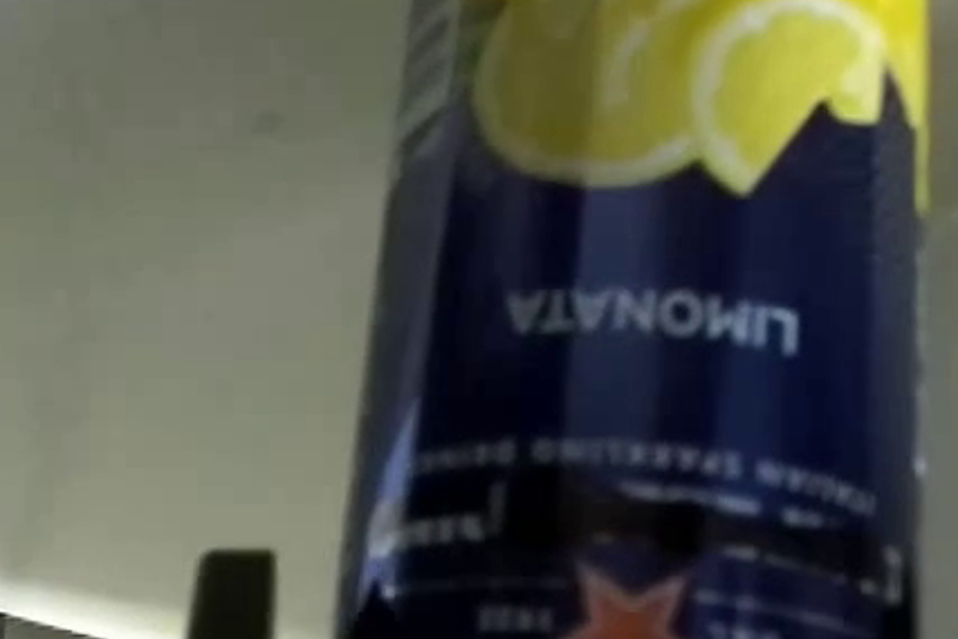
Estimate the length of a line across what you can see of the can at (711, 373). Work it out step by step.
True size: about 5.3 cm
Edges: (366, 368), (918, 377)
Apparent size = sqrt((918 - 366)^2 + (377 - 368)^2) = 552 px
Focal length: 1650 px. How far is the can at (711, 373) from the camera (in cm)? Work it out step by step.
Distance = focal length * true size / apparent size = 1650 * 5.3 / 552 = 15.8 cm
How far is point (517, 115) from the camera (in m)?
0.161
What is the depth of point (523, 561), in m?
0.144
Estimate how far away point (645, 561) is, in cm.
14.1
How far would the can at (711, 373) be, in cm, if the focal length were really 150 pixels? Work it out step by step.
Distance = focal length * true size / apparent size = 150 * 5.3 / 552 = 1.4 cm
